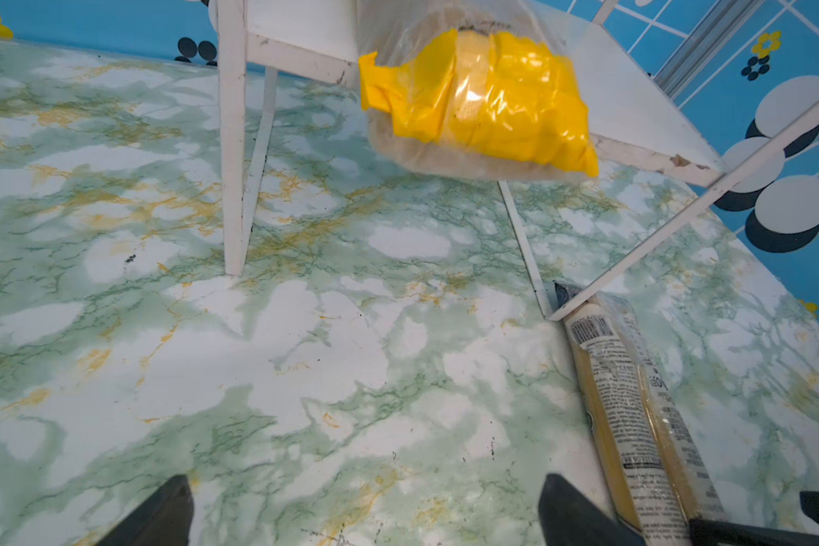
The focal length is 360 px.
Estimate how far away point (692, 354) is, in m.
0.37
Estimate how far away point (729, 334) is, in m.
0.41
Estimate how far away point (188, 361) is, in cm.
23.2
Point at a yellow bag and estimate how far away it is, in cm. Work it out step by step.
Location: (486, 96)
Edges: (359, 65), (587, 112)
Size in the image = √((587 - 359)² + (112 - 65)²) = 233 px
Real size ≈ 7.5 cm
Distance = focal length × real size / size in the image = 360 × 7.5 / 233 = 11.6 cm
